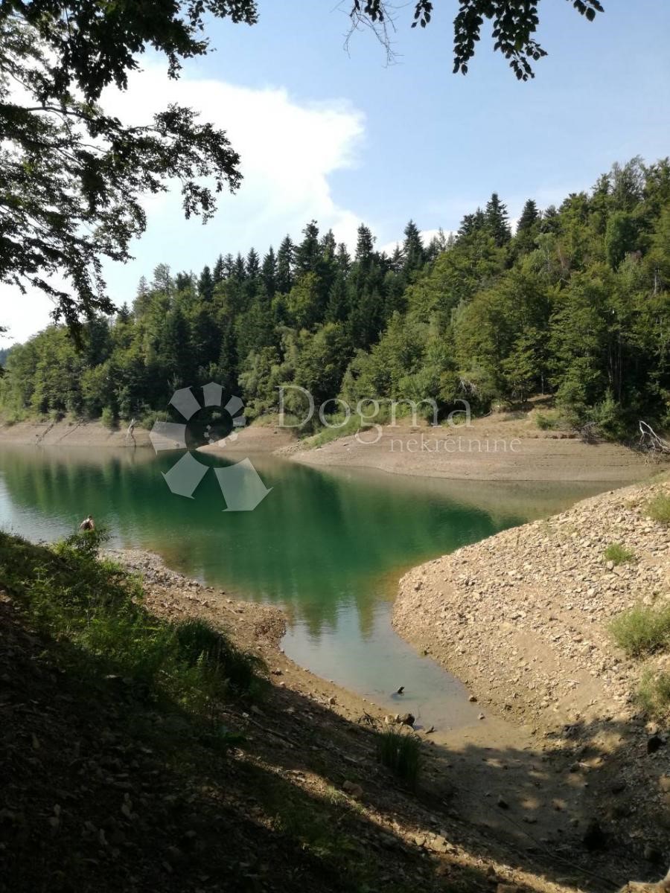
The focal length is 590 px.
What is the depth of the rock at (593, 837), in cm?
675.4
